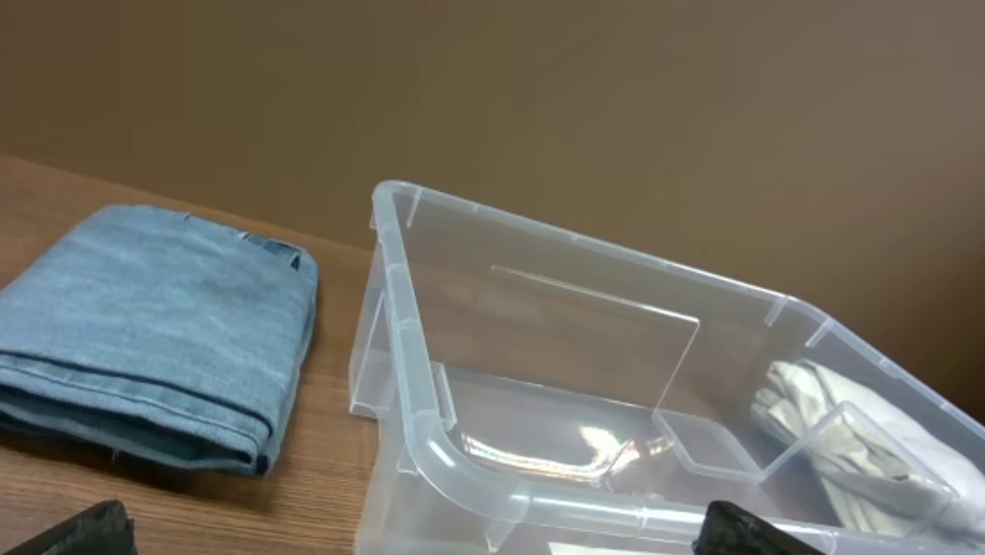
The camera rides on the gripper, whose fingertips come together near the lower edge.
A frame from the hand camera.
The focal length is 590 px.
Horizontal alignment with the container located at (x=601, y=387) requires moving which way, left or right? right
How much more must the gripper move forward for its fingers to be level with the denim? Spell it out. eight inches
Along the direction of approach, how far does the white cloth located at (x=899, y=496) lie ahead of the tips? Spell it out. nine inches
In the left-right direction, how far is the white cloth from the fingers? Spell it out. right by twelve inches
What lateral offset do the fingertips have to make up to be aligned with the denim? Spell it out. left by six inches
